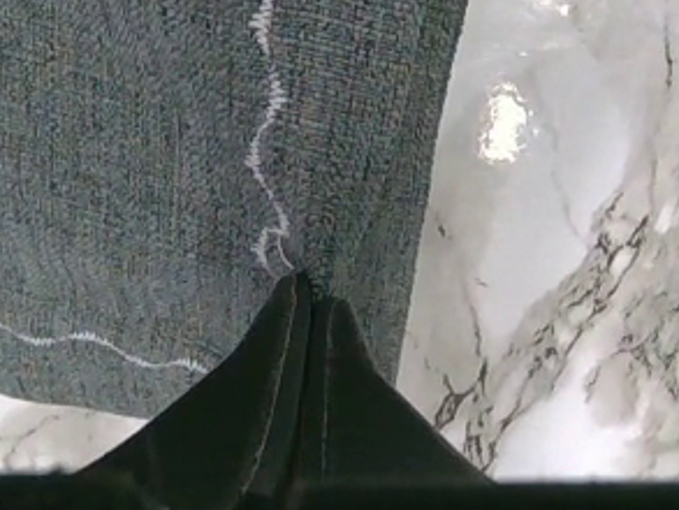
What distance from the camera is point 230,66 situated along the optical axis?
0.160 meters

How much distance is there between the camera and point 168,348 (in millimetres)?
193

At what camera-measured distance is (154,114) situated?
166 millimetres

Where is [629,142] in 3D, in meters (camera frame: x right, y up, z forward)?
(0.057, 0.022, 0.175)

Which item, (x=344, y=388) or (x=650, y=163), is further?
(x=650, y=163)

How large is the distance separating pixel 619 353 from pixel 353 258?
0.223 feet

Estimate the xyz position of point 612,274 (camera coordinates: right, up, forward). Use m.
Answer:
(0.058, -0.004, 0.192)

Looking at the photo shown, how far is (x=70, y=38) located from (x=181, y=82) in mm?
21

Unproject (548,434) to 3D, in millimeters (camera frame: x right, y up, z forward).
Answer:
(49, -42, 216)

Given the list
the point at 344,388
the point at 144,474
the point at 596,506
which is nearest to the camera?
the point at 596,506

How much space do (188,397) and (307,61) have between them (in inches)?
3.04

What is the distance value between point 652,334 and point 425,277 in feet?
0.176

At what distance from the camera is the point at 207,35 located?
0.157m

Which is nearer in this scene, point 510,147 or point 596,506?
point 596,506

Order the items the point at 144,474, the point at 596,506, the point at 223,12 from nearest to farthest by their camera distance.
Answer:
the point at 596,506
the point at 144,474
the point at 223,12

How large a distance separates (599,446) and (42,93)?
0.148m

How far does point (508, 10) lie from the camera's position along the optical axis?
0.528ft

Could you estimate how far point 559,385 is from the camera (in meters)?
0.208

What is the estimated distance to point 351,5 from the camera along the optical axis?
0.153m

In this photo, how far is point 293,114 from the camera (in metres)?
0.164

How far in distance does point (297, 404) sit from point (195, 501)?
0.028 m

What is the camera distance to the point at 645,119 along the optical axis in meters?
0.172
